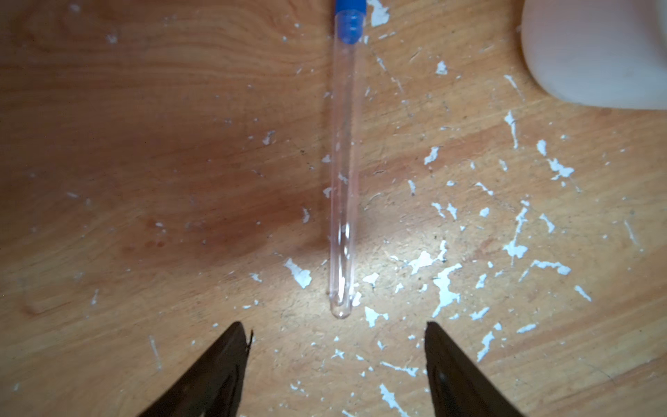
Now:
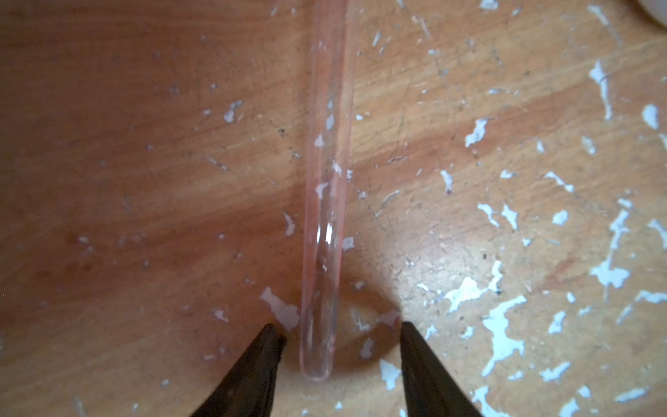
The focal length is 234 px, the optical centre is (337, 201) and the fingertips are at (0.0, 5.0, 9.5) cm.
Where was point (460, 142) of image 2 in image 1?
[420, 162]
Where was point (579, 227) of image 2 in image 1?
[496, 218]
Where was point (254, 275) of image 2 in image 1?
[281, 249]
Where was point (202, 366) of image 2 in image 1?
[241, 313]
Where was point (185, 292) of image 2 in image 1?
[232, 261]
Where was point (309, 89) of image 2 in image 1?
[321, 124]
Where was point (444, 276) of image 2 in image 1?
[409, 250]
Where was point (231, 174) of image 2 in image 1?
[266, 180]
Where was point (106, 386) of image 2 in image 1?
[172, 328]
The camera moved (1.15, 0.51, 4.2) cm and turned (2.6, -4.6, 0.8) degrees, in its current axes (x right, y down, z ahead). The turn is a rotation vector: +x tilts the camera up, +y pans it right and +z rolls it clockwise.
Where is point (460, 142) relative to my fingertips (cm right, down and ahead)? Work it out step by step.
Same point in image 1: (420, 162)
Lens distortion: small
Without the rotation = (420, 162) rotated by (-2.6, 4.6, -0.8) degrees = (441, 170)
Disparity in y = 170 - 142 = 28 px
Pixels from centre = 170 - 201 = -31 px
Depth = (focal length * move down - pixels from centre * move ahead) / disparity = (234 * 0.51 - (-31) * 4.2) / 28 = (119.34 - (-130.2)) / 28 = 249.54 / 28 = 8.9 cm
Right of the camera = (x - centre x) * depth / focal length = (460 - 337) * 8.9 / 234 = 4.7 cm
Down from the camera = (y - centre y) * depth / focal length = (142 - 201) * 8.9 / 234 = -2.2 cm
Offset = (right, down, depth) - fingertips = (4.7, -2.2, 8.9) - (0.0, 5.0, 9.5) = (4.7, -7.2, -0.6) cm
Between the fingers? no
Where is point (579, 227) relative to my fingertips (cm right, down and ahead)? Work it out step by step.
Same point in image 1: (496, 218)
Lens distortion: small
Without the rotation = (496, 218) rotated by (-2.6, 4.6, -0.8) degrees = (526, 228)
Disparity in x = 526 - 579 = -53 px
Pixels from centre = 526 - 337 = 189 px
Depth = (focal length * move right - pixels from centre * move ahead) / disparity = (234 * 1.15 - 189 * 4.2) / (-53) = (269.1 - 793.8) / (-53) = -524.7 / (-53) = 9.9 cm
Right of the camera = (x - centre x) * depth / focal length = (579 - 337) * 9.9 / 234 = 10.2 cm
Down from the camera = (y - centre y) * depth / focal length = (227 - 201) * 9.9 / 234 = 1.1 cm
Offset = (right, down, depth) - fingertips = (10.2, 1.1, 9.9) - (0.0, 5.0, 9.5) = (10.2, -3.9, 0.4) cm
Between the fingers? no
